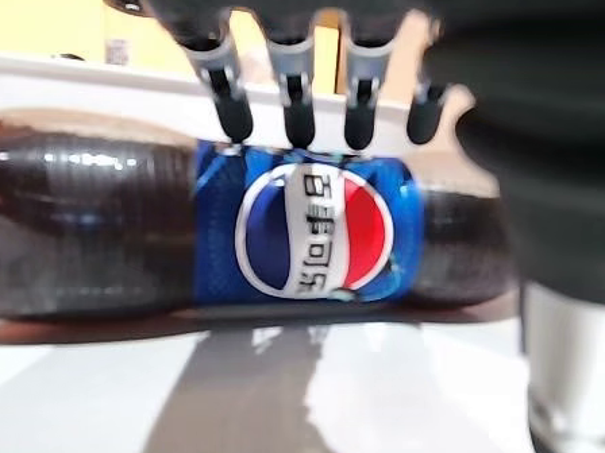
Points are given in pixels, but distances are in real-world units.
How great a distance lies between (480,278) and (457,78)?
14.3 centimetres

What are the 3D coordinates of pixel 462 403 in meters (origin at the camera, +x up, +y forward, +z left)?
(-0.055, 0.123, -0.050)

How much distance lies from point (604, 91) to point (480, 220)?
0.14 m

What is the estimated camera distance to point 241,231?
153 millimetres

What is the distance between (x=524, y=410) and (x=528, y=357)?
7.2cm

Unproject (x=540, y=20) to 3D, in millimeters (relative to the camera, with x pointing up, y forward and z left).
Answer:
(23, 48, -27)

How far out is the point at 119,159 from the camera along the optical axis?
0.15m

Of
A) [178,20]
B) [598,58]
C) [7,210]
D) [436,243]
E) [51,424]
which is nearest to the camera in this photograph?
[598,58]

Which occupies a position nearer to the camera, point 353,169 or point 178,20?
point 178,20

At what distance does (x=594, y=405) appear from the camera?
59 millimetres

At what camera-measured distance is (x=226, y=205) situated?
0.500ft

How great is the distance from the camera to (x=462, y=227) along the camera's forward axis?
0.17 meters

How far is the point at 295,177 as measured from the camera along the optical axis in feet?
0.52

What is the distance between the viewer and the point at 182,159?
0.15 m

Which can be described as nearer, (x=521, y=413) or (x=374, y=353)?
(x=521, y=413)

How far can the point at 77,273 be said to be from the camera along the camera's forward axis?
0.15 metres

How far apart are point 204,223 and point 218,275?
1.9 cm

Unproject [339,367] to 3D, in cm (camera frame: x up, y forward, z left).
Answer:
(-4.9, 14.3, -1.3)

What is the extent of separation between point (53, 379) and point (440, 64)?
0.462 feet

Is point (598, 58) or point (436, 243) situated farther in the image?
point (436, 243)

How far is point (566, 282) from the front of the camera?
0.06 metres

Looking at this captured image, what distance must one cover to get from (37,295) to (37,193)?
0.03 metres

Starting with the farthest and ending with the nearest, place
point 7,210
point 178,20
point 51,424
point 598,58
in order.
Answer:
point 7,210 → point 51,424 → point 178,20 → point 598,58
